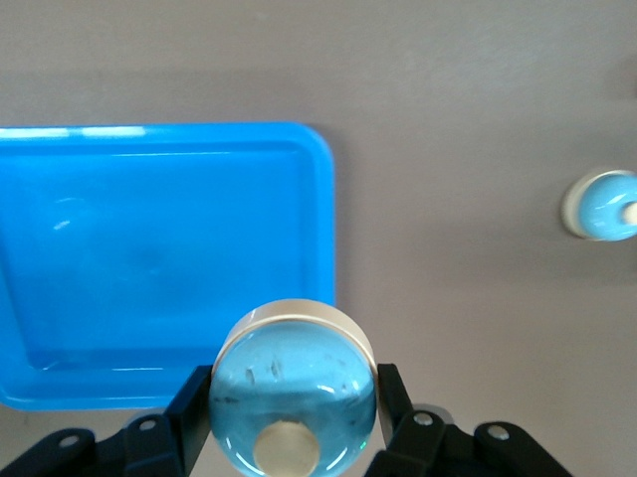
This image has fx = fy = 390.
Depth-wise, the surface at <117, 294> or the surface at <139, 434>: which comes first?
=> surface at <139, 434>
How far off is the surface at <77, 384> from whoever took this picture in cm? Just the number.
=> 37.7
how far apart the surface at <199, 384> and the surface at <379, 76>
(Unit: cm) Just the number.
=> 27.3
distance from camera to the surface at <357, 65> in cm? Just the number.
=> 31.1
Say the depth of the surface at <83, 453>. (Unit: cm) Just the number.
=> 10.1
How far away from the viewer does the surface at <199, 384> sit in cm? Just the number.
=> 13.8
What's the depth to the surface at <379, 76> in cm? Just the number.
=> 31.4
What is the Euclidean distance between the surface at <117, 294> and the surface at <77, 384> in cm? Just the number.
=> 10.4
